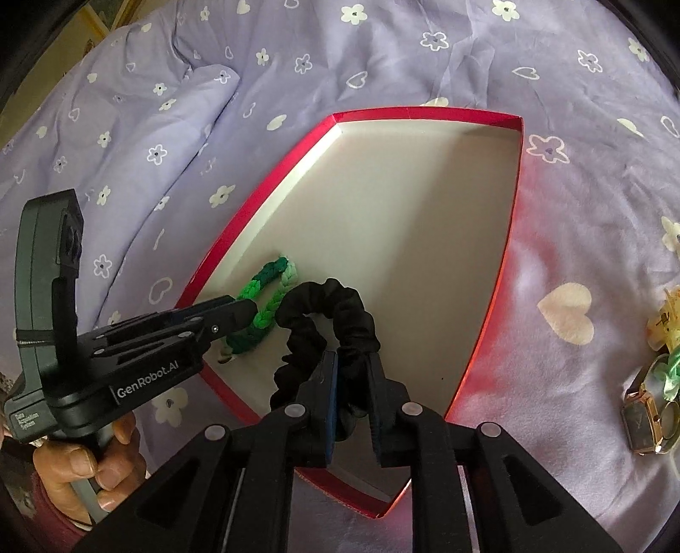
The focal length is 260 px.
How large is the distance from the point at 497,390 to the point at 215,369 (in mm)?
179

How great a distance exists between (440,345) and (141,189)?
56.0cm

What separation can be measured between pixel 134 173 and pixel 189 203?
0.650 feet

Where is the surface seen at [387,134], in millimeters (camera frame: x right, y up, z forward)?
(44, 163, 234)

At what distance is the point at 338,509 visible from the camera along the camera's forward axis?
87mm

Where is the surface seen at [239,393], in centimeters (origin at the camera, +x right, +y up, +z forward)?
(-6.9, -6.6, 15.2)

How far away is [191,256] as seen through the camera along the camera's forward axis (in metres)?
0.26

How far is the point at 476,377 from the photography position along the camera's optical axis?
108 mm

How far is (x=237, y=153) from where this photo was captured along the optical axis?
346 mm

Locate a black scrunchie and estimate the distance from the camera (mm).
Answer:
(340, 306), 139 mm

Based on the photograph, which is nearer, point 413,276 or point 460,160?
point 413,276

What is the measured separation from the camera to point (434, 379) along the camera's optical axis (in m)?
0.12

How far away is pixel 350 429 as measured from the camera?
10.8 centimetres

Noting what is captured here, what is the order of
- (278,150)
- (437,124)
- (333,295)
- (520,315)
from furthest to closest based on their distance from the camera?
(278,150) > (437,124) > (333,295) > (520,315)

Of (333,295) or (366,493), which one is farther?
(333,295)

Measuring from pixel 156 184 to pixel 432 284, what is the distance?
541 mm

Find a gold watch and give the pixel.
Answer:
(642, 421)

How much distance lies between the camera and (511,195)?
145mm

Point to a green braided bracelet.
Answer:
(264, 315)

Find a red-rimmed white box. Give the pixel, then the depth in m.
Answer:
(425,114), 0.202 m

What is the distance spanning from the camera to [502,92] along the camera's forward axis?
0.19m
